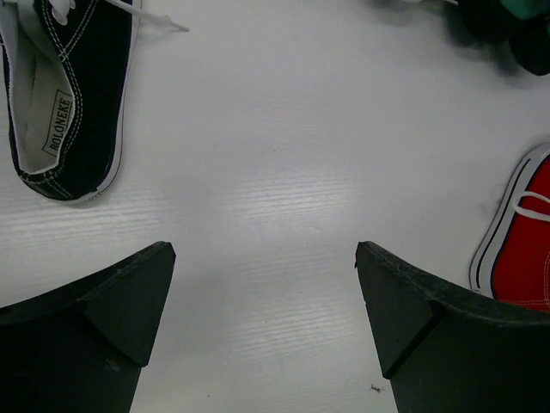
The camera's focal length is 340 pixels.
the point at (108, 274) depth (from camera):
10.3 cm
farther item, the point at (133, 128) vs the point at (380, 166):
the point at (380, 166)
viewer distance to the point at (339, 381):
30.2 cm
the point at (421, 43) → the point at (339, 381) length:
36.7 cm
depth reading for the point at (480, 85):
39.9 cm
